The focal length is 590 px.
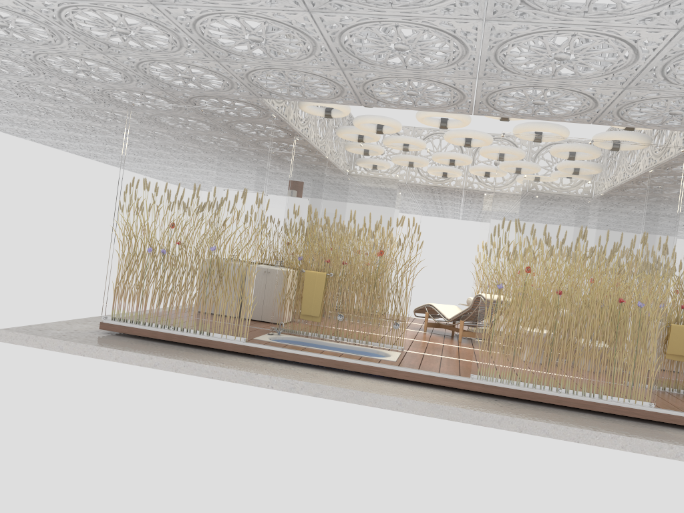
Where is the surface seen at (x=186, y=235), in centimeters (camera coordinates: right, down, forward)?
(-179, -24, 682)

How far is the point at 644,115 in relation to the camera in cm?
561

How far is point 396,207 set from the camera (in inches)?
300

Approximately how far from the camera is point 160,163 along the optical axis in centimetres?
690

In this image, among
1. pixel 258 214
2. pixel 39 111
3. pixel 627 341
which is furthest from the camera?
pixel 39 111

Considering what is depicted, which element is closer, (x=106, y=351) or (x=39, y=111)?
(x=106, y=351)

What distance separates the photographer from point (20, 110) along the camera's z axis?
9.65 meters

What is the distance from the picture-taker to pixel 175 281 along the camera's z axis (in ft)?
22.4

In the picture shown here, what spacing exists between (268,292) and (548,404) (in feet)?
13.7

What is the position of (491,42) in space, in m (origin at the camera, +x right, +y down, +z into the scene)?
(1.09, -1.56, 4.32)

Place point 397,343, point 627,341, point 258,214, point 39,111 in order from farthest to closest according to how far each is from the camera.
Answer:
point 39,111
point 397,343
point 258,214
point 627,341

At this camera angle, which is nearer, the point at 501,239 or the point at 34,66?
the point at 501,239

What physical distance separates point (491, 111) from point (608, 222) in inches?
64.2

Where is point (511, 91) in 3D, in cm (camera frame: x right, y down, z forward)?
(155, -151, 539)

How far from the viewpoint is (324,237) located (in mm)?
7801

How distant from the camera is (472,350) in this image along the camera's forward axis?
27.9ft

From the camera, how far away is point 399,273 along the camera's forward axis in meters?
7.61

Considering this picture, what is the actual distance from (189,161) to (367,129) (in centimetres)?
301

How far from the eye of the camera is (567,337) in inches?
237

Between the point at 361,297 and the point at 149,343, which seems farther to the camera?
the point at 361,297

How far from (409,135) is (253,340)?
23.7ft

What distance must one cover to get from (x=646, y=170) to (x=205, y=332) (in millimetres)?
4988

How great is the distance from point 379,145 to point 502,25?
375 cm
